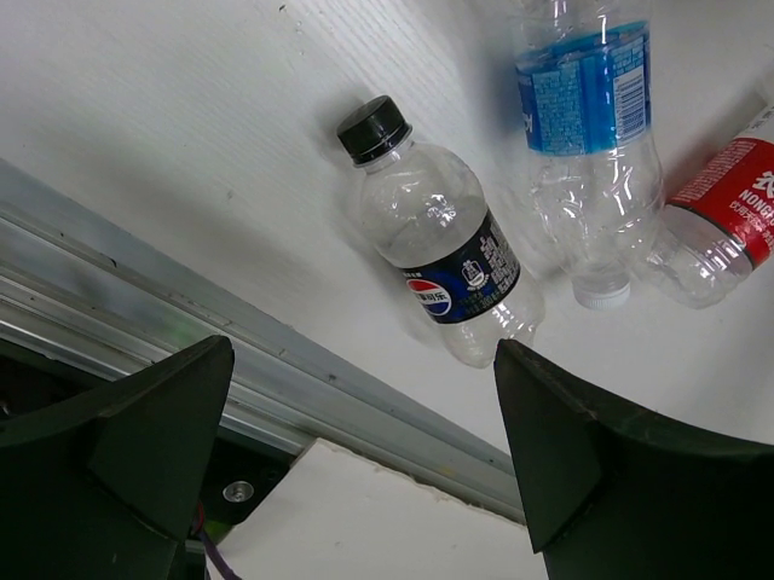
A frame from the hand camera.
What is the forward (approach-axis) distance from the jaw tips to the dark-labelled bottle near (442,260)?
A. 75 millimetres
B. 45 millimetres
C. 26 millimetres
A
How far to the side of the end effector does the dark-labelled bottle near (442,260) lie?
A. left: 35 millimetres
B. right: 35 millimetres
B
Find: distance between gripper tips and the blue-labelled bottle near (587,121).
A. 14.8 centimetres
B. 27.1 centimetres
A
